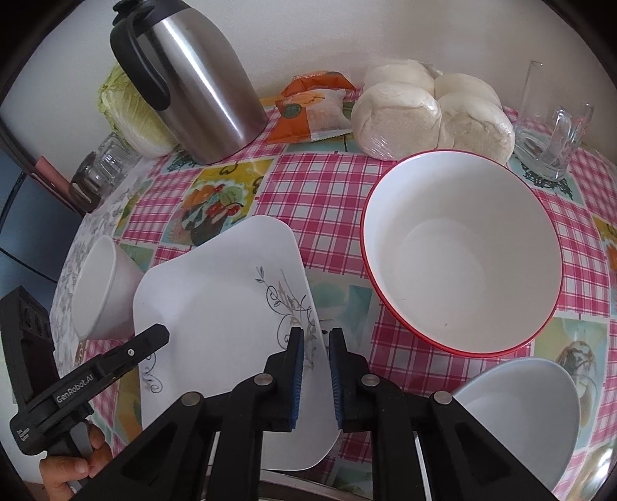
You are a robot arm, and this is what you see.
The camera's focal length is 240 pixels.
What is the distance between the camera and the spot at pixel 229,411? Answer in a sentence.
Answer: That's 0.062 m.
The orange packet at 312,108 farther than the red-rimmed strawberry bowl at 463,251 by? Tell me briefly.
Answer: Estimated 0.058 m.
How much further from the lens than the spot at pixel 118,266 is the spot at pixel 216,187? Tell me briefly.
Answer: About 0.082 m further away.
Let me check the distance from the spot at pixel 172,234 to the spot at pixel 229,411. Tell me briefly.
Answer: Roughly 0.236 m in a straight line.
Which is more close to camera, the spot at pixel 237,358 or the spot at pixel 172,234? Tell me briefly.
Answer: The spot at pixel 237,358, I think.
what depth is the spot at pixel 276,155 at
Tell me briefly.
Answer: Roughly 0.239 m from the viewpoint.
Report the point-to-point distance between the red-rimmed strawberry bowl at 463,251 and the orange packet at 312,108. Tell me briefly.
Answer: Close to 0.192 m.
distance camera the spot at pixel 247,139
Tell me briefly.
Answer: Around 0.265 m.
